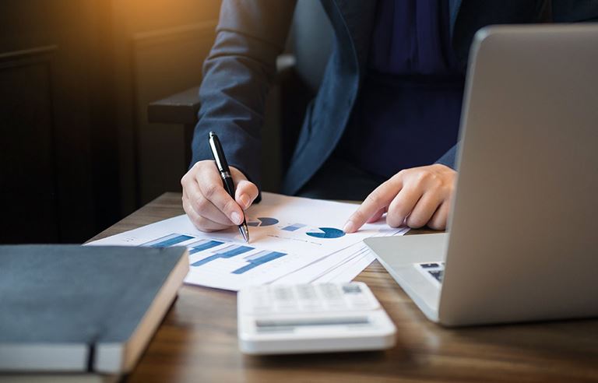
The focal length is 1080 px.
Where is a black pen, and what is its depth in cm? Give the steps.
Location: (226, 176)
Edges: (210, 131), (248, 241)
Span in the image = sqrt((248 - 210)**2 + (241 - 131)**2) = 116 px
True span ~ 12.6 cm
Distance = focal length * true span / span in the image = 1080 * 12.6 / 116 = 117.3 cm
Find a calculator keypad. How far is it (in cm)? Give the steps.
Location: (309, 297)
Edges: (244, 300), (374, 297)
Span in the image = sqrt((374 - 244)**2 + (300 - 297)**2) = 130 px
True span ~ 10.4 cm
Distance = focal length * true span / span in the image = 1080 * 10.4 / 130 = 86.4 cm
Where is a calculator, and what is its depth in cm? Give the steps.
Location: (312, 319)
Edges: (237, 317), (393, 324)
Span in the image = sqrt((393 - 237)**2 + (324 - 317)**2) = 156 px
True span ~ 12.0 cm
Distance = focal length * true span / span in the image = 1080 * 12.0 / 156 = 83.1 cm
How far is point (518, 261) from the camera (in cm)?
82.7
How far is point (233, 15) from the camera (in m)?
1.430
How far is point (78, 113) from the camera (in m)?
1.541
